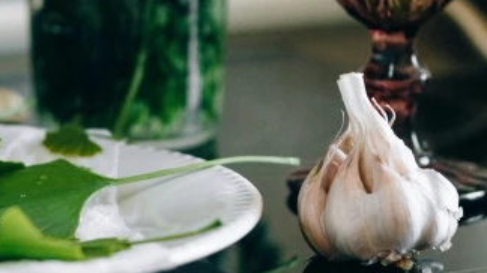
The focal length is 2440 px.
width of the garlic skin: 2.1 inches
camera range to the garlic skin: 35.4 inches
